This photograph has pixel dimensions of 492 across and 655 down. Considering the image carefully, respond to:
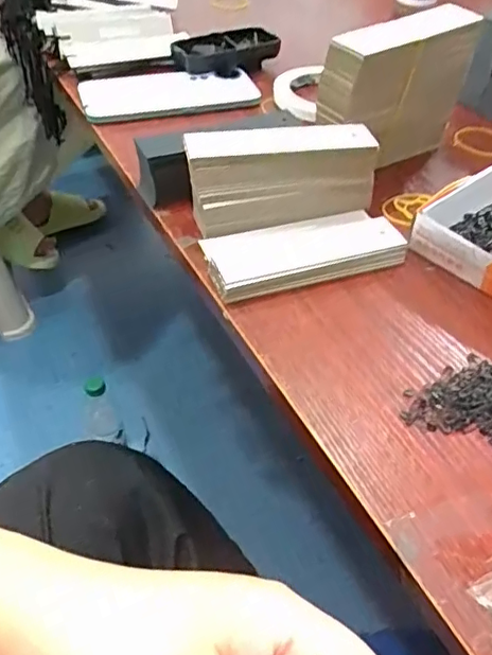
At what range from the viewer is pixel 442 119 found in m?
0.497

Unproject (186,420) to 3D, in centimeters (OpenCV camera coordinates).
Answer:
(-12.4, 19.1, 123.2)

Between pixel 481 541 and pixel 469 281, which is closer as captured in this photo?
pixel 481 541

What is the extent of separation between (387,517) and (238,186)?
23.4cm

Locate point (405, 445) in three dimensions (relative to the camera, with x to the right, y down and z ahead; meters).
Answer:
(0.079, 0.059, 0.297)

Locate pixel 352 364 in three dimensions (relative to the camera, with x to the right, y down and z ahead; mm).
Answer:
(60, 21, 337)

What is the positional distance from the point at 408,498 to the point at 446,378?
0.264ft

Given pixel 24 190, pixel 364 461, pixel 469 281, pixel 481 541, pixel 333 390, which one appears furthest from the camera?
pixel 24 190

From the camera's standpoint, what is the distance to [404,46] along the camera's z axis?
1.338 feet

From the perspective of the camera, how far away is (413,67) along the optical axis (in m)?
0.431

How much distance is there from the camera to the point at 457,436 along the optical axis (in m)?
0.301

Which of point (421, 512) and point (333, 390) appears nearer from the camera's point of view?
point (421, 512)

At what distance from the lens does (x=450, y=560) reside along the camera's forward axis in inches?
10.01

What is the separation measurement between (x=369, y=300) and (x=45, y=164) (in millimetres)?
917

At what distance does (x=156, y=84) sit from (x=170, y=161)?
21.8 cm

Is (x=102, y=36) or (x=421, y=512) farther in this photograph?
(x=102, y=36)

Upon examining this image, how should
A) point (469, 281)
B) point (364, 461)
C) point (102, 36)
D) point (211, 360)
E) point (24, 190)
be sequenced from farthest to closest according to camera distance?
1. point (211, 360)
2. point (24, 190)
3. point (102, 36)
4. point (469, 281)
5. point (364, 461)

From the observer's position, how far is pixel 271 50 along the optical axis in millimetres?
618

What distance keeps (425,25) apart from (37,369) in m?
1.108

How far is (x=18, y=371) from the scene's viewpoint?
1311 mm

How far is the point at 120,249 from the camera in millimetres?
1786

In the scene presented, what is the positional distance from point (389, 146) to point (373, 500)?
1.018 feet

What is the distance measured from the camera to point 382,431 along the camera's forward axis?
0.303 m
